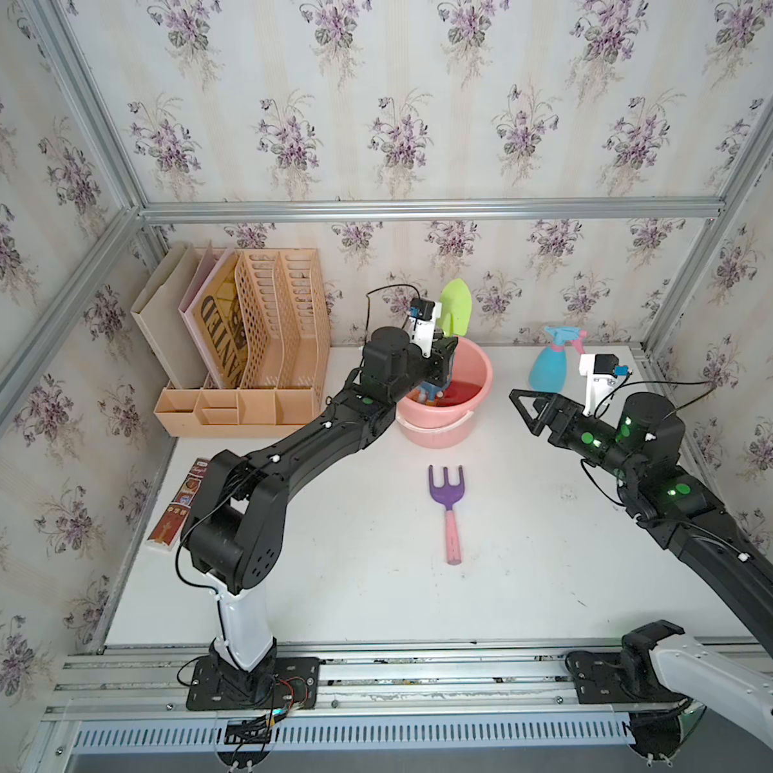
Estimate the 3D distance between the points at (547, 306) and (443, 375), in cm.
55.2
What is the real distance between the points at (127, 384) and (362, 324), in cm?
54.9
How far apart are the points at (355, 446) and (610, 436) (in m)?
0.341
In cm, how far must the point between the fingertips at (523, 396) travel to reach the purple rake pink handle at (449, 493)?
31.2
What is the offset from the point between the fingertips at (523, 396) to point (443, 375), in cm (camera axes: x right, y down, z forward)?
-12.2, -3.3, 3.8
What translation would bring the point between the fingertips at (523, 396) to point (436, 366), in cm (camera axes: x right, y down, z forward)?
-13.4, -4.9, 3.7
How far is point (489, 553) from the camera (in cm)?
88.0
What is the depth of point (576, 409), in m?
0.634
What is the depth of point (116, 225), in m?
0.891
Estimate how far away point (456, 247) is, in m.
1.076
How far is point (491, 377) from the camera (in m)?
0.932
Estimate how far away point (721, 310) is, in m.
1.031
